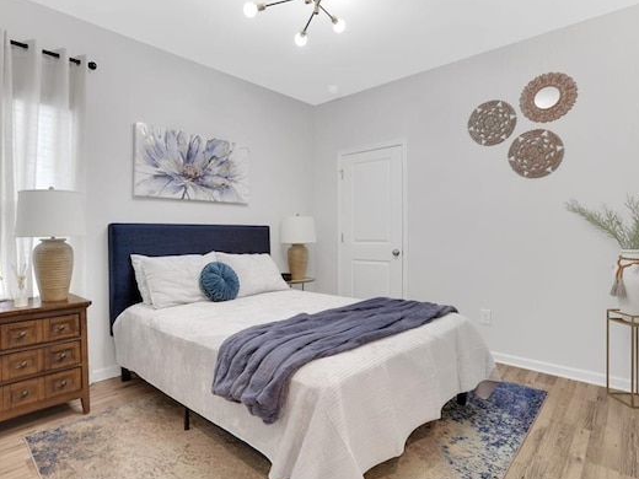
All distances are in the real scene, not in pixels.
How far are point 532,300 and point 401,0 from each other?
2.52 metres

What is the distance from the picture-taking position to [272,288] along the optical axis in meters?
3.43

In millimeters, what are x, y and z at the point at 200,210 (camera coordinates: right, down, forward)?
(-1125, -273, 3583)

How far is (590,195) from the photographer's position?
3072mm

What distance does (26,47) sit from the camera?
2460 mm

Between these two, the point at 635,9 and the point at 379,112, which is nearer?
the point at 635,9

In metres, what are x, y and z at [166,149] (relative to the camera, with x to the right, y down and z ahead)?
(-1.32, -0.78, 3.25)

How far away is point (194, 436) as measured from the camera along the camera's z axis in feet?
7.02

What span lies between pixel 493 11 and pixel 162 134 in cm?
271

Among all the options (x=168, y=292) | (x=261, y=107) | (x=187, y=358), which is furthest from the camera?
(x=261, y=107)

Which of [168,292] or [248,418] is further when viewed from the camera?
[168,292]

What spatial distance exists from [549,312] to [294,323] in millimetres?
2260

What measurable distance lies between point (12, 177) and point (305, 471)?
2497 mm

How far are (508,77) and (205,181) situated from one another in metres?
2.79

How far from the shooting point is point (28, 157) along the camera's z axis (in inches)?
96.7

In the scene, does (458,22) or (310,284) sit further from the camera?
(310,284)

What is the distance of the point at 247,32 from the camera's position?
3034 millimetres

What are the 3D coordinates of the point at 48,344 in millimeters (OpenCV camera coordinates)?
(-1615, 626, 2200)

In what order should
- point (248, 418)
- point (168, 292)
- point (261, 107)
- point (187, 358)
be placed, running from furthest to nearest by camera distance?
point (261, 107), point (168, 292), point (187, 358), point (248, 418)

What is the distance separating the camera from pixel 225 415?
6.22 feet

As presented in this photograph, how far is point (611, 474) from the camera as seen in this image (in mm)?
1944

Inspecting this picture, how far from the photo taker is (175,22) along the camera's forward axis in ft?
9.36

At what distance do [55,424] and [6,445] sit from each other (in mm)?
253
